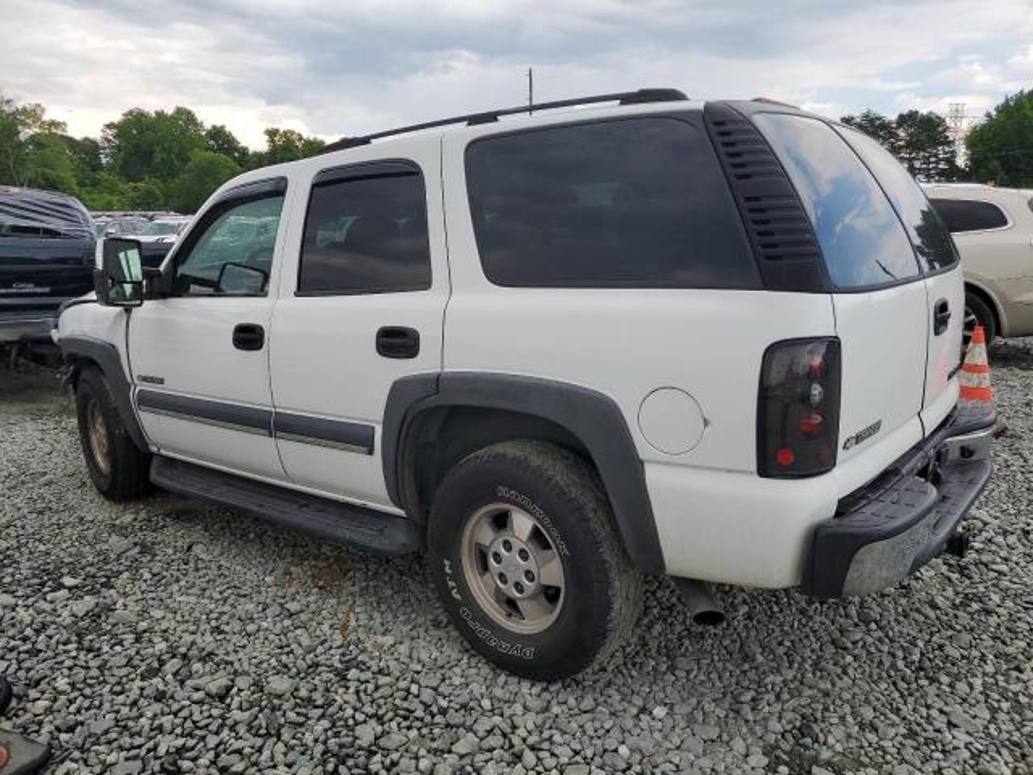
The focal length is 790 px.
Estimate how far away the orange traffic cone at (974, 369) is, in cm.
373.2
